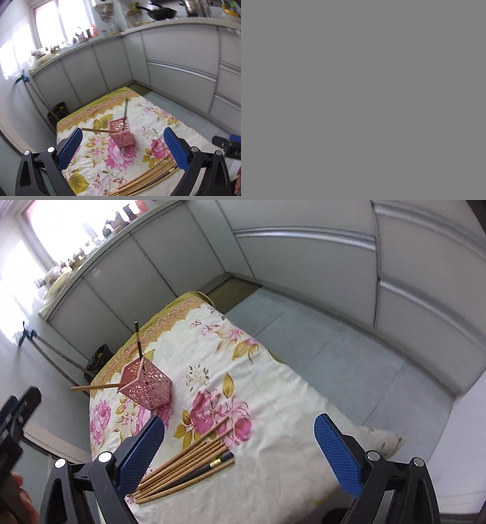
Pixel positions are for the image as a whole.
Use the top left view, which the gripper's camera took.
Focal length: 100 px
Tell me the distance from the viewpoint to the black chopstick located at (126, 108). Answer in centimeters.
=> Roughly 57.5cm.
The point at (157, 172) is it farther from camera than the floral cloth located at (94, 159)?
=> No.
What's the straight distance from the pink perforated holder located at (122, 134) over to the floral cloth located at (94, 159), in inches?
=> Roughly 6.8in.
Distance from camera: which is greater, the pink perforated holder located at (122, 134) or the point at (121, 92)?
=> The point at (121, 92).
